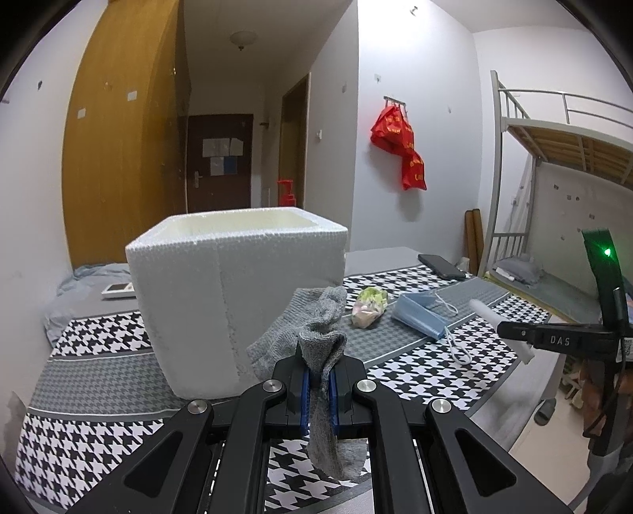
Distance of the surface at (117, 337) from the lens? 26.9 cm
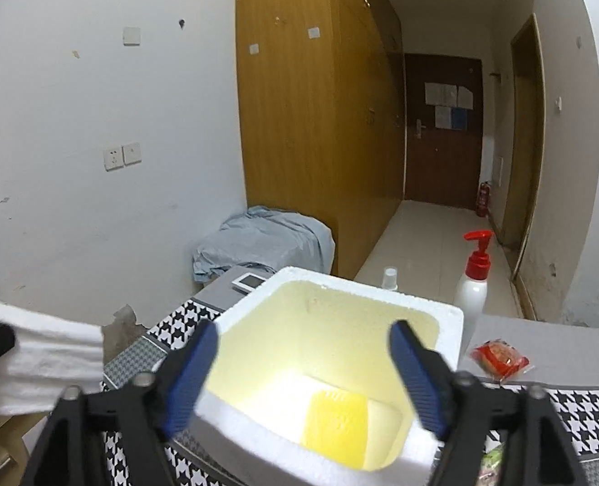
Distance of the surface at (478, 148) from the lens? 290.2 cm
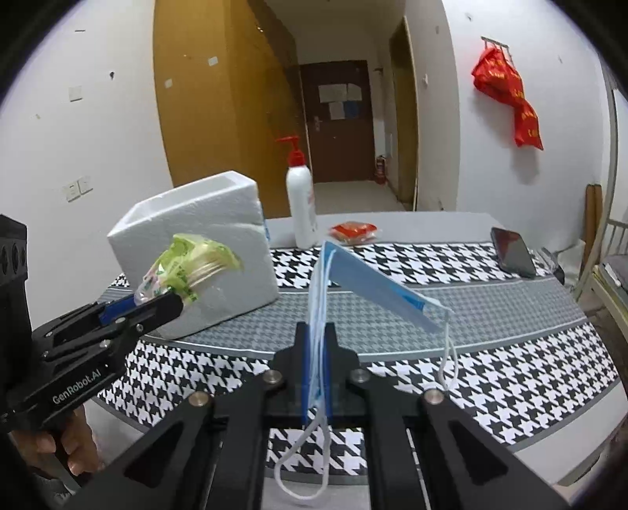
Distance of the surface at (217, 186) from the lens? 36.3 cm
